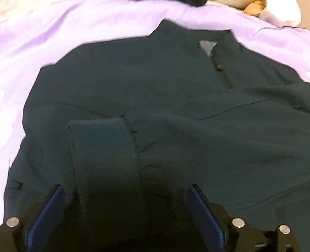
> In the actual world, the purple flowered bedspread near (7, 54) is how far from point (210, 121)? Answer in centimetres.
40.7
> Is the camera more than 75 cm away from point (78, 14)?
No
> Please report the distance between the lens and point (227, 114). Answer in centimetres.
19.2
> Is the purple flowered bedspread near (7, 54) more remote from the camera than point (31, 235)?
Yes
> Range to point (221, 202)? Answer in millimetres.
123
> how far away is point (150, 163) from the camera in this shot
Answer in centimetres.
12.7
